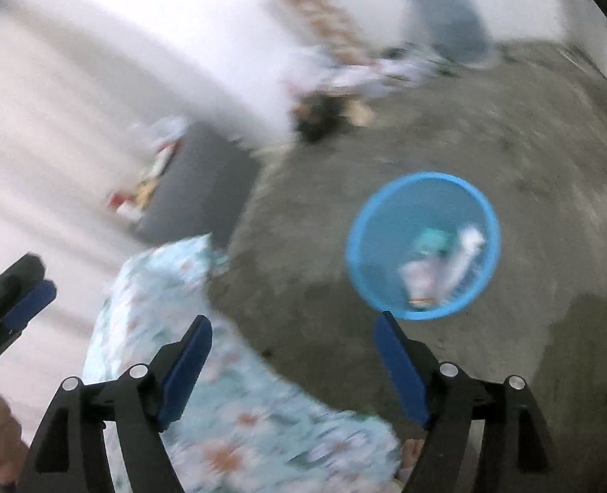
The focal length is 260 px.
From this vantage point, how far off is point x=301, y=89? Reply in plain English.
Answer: Point x=301, y=89 lies at roughly 106.9 cm from the camera.
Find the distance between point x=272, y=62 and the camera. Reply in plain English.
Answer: By my estimate, point x=272, y=62 is 103.6 cm from the camera.
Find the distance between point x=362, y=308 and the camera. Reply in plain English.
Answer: From the viewpoint of this photo, point x=362, y=308 is 63.3 cm away.
